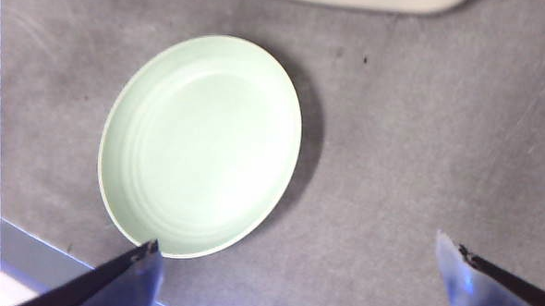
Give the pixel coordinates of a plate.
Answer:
(199, 145)
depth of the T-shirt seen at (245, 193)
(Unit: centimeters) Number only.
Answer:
not in this picture
